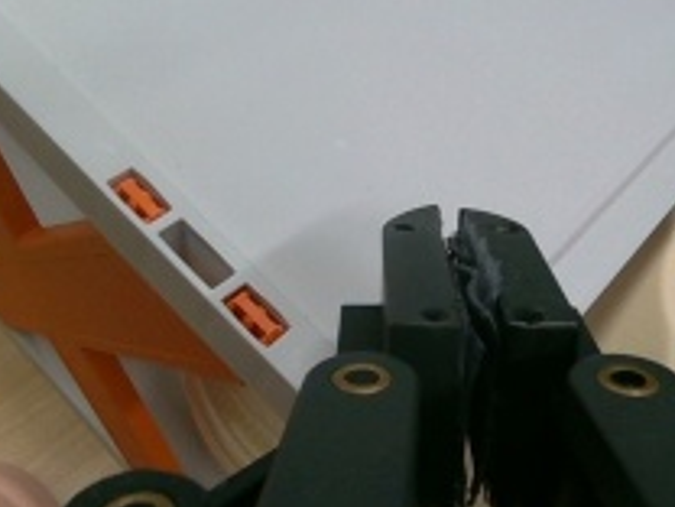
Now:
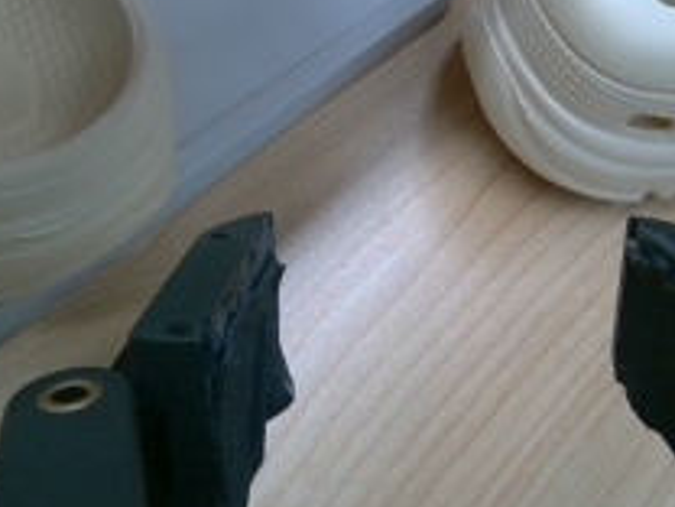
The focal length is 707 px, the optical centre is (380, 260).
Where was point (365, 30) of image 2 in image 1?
hidden
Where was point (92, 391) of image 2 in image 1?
on the gripper
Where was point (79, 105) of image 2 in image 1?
hidden
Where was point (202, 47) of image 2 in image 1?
hidden
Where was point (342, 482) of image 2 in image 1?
out of view
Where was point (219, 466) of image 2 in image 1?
on the gripper
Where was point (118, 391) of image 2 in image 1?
on the gripper
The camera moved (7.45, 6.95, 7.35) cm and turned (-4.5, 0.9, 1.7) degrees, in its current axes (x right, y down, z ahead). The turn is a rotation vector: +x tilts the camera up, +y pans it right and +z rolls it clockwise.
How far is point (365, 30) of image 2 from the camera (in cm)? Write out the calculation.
In image 1: hidden, so can't triangulate
Depth ≈ 24.8 cm
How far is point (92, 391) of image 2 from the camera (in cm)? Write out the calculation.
In image 1: it moves with the camera, so can't triangulate
Depth ≈ 7.1 cm
